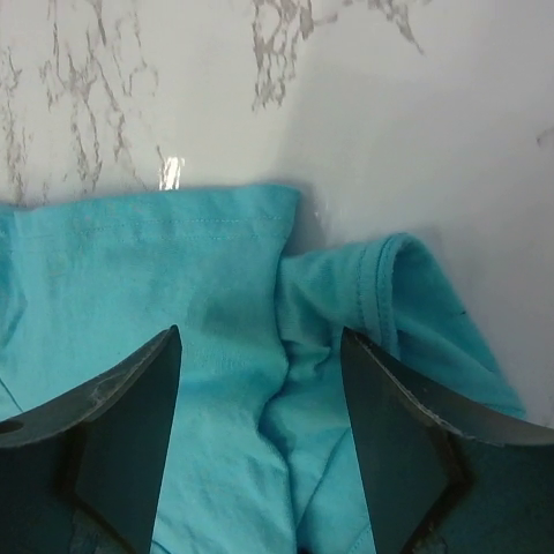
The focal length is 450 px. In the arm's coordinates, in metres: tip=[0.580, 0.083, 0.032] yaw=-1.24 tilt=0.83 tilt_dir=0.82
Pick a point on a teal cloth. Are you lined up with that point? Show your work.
Teal cloth: at (68, 285)
Going straight down, the gripper lands at: (273, 333)
Error right in the picture ≈ -0.106 m
Error up in the picture ≈ 0.009 m
Picture right, in the arm's axes = (cos(yaw), sin(yaw)) = (cos(-1.24), sin(-1.24)) = (0.325, -0.946)
Picture up, in the arm's axes = (-sin(yaw), cos(yaw)) = (0.946, 0.325)
Move = error right × picture right + error up × picture up = -0.106 × (0.325, -0.946) + 0.009 × (0.946, 0.325) = (-0.026, 0.103) m
Goal = tip + move = (0.580, 0.083) + (-0.026, 0.103) = (0.554, 0.186) m
Length of the move = √((-0.026)² + 0.103²) = 0.106 m
Lined up (within 0.02 m)? 0.106 ≥ 0.02, so no
